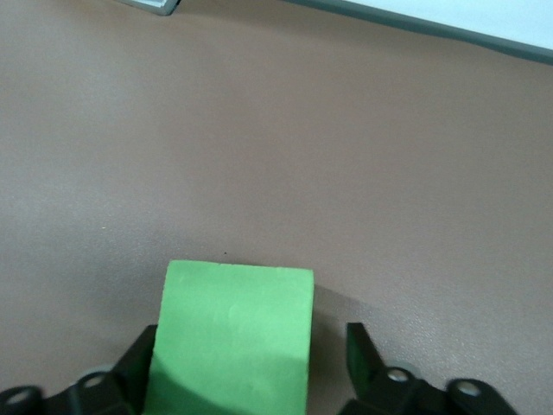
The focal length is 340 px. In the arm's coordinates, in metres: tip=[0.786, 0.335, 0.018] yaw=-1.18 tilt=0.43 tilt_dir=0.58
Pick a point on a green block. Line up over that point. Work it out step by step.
Green block: pixel (231, 349)
Spot straight below the gripper: (256, 330)
Error right in the image ≈ -0.004 m
Error up in the image ≈ -0.005 m
Image right, in the arm's axes = (cos(yaw), sin(yaw)) = (cos(-1.18), sin(-1.18)) = (0.381, -0.925)
Image up, in the arm's axes = (-sin(yaw), cos(yaw)) = (0.925, 0.381)
Move = error right × image right + error up × image up = -0.004 × (0.381, -0.925) + (-0.005) × (0.925, 0.381) = (-0.006, 0.002) m
New position = tip + move = (0.786, 0.335) + (-0.006, 0.002) = (0.780, 0.337) m
Distance to move = √((-0.006)² + 0.002²) = 0.006 m
Lined up already (within 0.02 m)? 0.006 < 0.02, so yes
